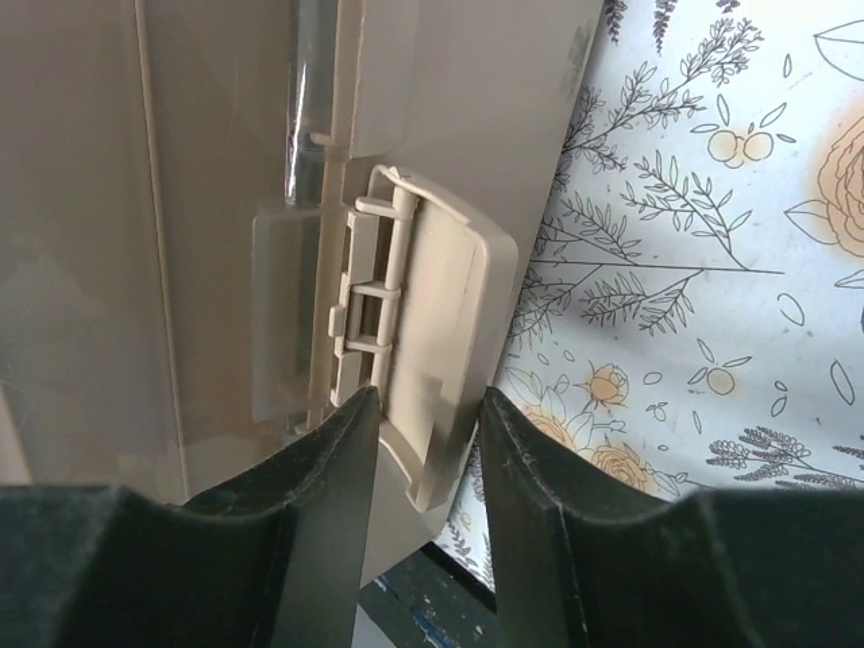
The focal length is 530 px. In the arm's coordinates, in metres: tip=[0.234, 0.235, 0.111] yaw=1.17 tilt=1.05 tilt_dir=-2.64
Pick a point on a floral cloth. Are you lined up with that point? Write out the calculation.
Floral cloth: pixel (685, 344)
Spot straight below the gripper: (435, 397)
Error right in the image ≈ 0.020 m
Error up in the image ≈ 0.003 m
Image right, in the arm's axes = (cos(yaw), sin(yaw)) = (cos(1.17), sin(1.17)) = (0.390, 0.921)
Image up, in the arm's axes = (-sin(yaw), cos(yaw)) = (-0.921, 0.390)
Move = error right × image right + error up × image up = 0.020 × (0.390, 0.921) + 0.003 × (-0.921, 0.390) = (0.005, 0.020) m
Goal = tip + move = (0.234, 0.235) + (0.005, 0.020) = (0.239, 0.255) m
Length of the move = √(0.005² + 0.020²) = 0.021 m
Lined up (within 0.02 m)? 0.021 ≥ 0.02, so no
